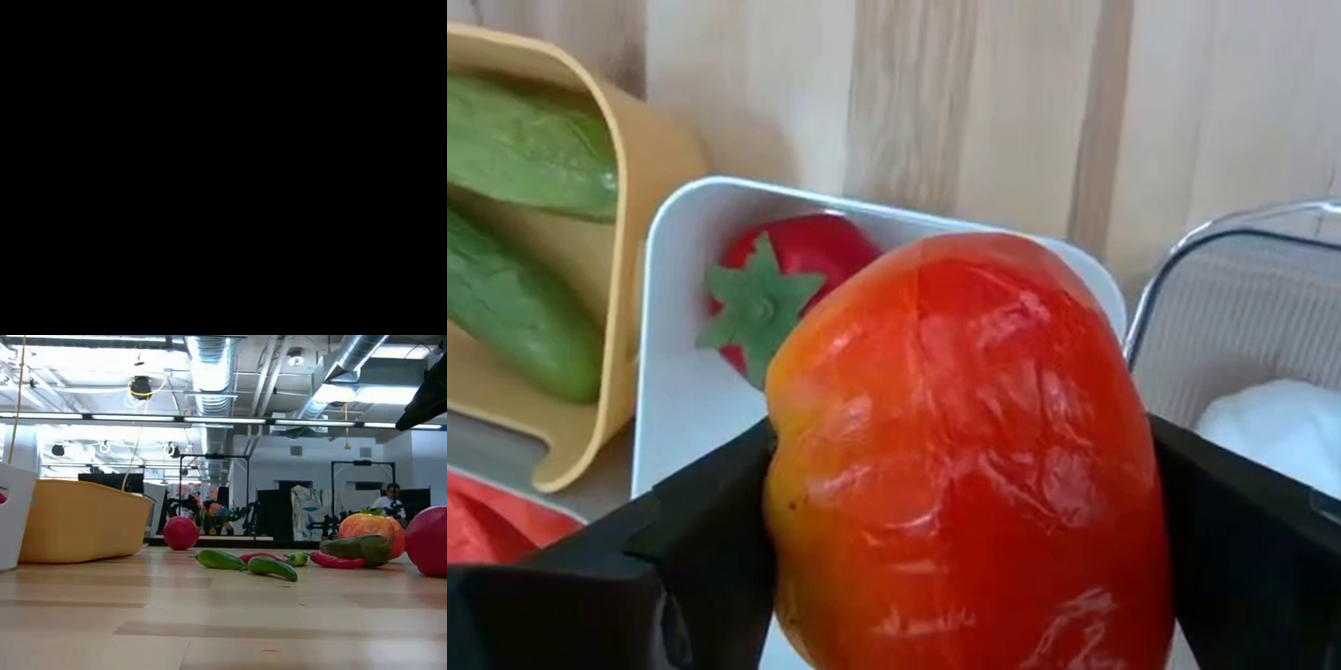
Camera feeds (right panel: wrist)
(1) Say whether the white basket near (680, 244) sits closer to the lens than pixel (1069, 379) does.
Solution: no
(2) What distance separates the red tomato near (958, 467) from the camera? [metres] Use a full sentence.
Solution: The red tomato near (958, 467) sits 0.072 metres from the camera.
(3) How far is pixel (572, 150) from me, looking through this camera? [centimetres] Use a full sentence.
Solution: Measured from the camera, pixel (572, 150) is 22.1 centimetres away.
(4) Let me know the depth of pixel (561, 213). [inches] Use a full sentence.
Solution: The estimated depth of pixel (561, 213) from the camera is 9.1 inches.
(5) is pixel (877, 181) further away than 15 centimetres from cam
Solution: yes
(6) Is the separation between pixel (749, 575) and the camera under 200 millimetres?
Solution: yes
